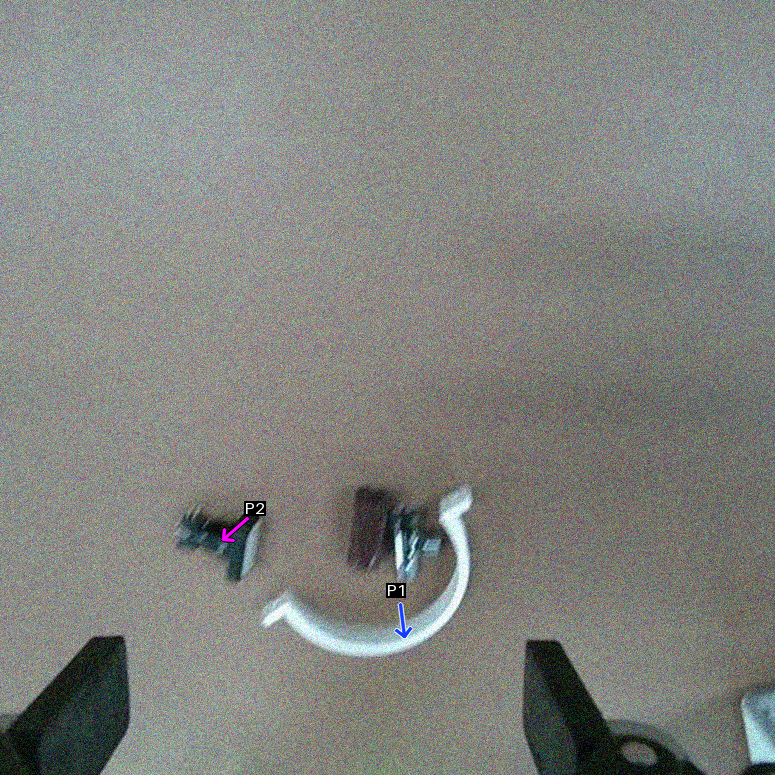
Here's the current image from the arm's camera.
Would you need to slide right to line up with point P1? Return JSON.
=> {"value": true}
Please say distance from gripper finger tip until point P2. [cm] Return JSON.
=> {"value_cm": 38}
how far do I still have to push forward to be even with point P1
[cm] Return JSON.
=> {"value_cm": 39}
